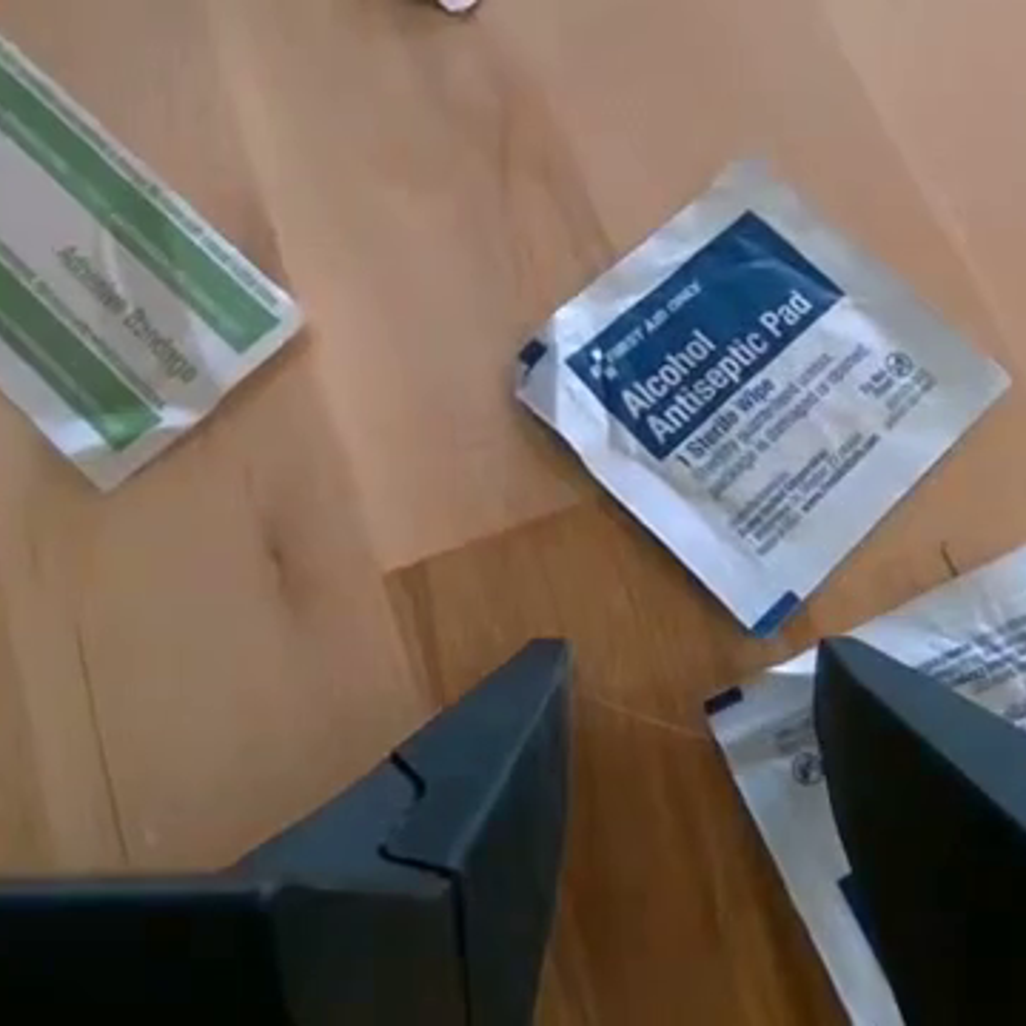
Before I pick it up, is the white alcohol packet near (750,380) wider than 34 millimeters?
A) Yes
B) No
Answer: A)
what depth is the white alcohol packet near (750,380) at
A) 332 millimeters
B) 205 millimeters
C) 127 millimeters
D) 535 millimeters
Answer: C)
